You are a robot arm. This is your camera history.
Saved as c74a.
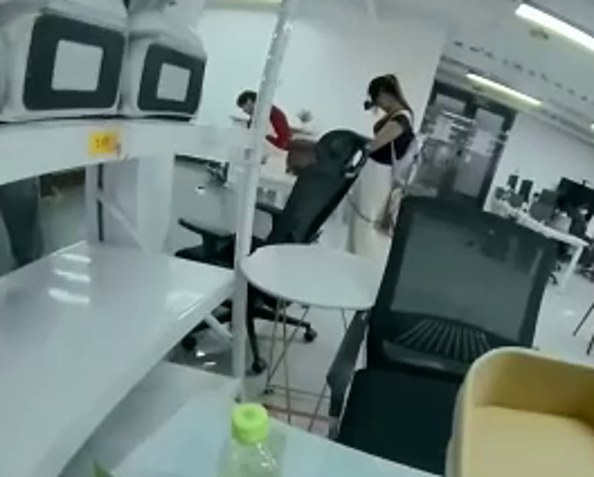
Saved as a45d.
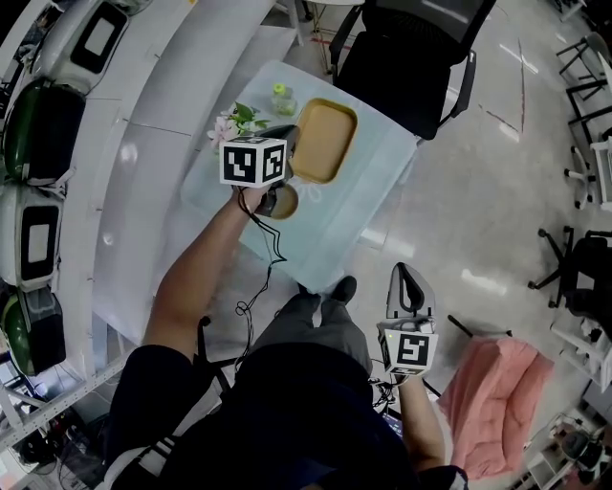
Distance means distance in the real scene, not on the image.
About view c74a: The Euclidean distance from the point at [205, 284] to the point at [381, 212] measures 1.8 metres.
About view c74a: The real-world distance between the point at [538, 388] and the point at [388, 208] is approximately 2.6 metres.
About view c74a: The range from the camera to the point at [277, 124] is 3.9 metres.
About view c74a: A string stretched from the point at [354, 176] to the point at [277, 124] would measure 2.5 metres.
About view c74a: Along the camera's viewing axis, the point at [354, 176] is 1.6 metres out.
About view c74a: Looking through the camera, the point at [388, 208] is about 2.6 metres away.
